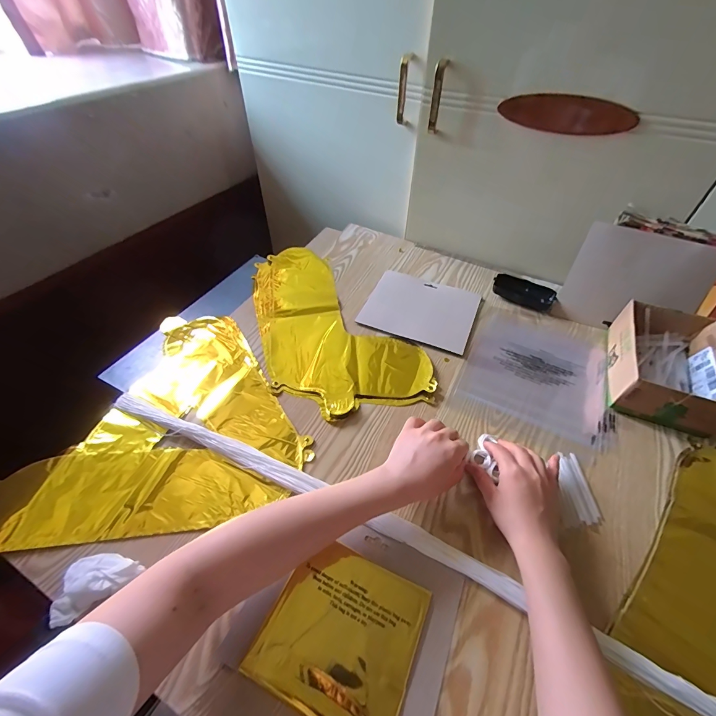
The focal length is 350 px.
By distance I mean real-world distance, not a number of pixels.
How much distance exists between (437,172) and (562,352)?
0.44 m

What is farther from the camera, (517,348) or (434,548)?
(517,348)

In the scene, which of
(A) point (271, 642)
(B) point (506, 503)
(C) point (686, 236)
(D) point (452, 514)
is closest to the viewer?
(A) point (271, 642)

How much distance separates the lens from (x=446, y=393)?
532mm

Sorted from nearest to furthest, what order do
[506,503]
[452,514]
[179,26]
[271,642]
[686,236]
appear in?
[271,642], [506,503], [452,514], [686,236], [179,26]

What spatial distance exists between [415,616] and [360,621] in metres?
0.05

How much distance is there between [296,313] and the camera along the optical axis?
64.9cm

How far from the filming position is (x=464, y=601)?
1.179 ft

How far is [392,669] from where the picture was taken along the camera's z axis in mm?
319

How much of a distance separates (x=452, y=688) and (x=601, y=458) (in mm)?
326

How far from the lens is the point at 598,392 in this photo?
540 millimetres

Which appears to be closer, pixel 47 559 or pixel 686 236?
pixel 47 559

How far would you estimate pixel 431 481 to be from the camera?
14.93 inches

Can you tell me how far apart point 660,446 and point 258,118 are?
43.65 inches

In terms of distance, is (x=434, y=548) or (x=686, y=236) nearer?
(x=434, y=548)

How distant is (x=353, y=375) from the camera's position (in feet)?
1.77

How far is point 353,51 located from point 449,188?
919mm

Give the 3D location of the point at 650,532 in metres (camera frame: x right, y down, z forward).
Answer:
(0.336, 0.201, 0.406)

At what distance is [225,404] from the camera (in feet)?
1.66

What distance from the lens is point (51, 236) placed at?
30.12 inches

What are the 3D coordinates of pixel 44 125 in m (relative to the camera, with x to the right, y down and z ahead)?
(-0.597, -0.443, 0.664)

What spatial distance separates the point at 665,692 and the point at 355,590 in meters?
0.28

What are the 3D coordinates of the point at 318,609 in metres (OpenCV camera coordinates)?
(-0.039, 0.249, 0.346)
